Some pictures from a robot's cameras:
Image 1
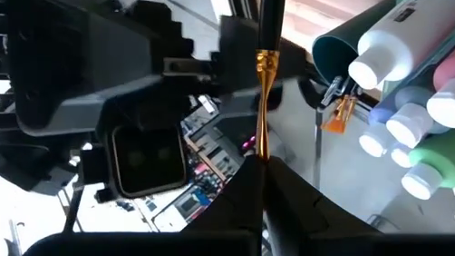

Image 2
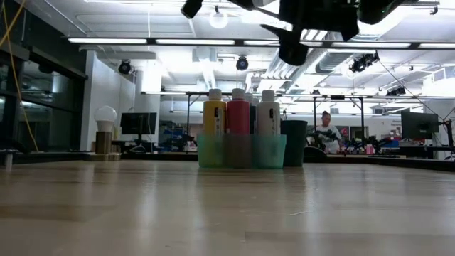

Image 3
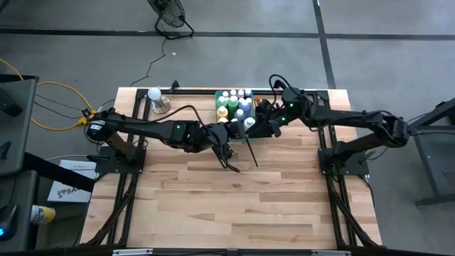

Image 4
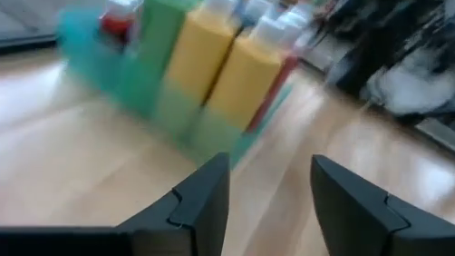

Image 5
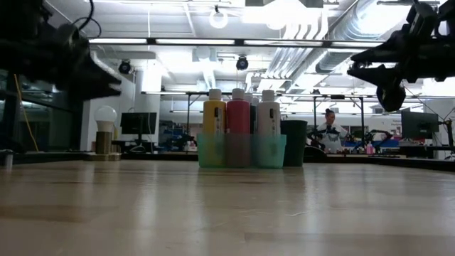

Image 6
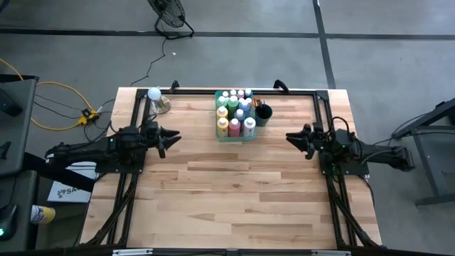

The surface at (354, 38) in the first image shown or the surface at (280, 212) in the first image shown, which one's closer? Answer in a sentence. The surface at (280, 212) in the first image shown is closer to the camera.
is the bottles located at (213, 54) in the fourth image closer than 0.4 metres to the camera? yep
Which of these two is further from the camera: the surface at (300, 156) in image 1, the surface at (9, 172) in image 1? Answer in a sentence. The surface at (300, 156) in image 1 sits farther back.
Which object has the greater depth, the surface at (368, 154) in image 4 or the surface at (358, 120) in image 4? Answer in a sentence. That would be the surface at (358, 120) in image 4.
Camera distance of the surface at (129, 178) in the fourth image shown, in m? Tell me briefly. 0.263 metres or so.
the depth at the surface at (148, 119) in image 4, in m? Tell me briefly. 0.332 metres from the camera.
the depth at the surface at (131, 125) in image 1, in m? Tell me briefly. Somewhere near 0.190 metres.
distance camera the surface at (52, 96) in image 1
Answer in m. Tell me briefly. 0.130 metres.
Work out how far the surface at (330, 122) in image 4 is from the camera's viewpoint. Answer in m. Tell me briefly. 0.508 metres or so.
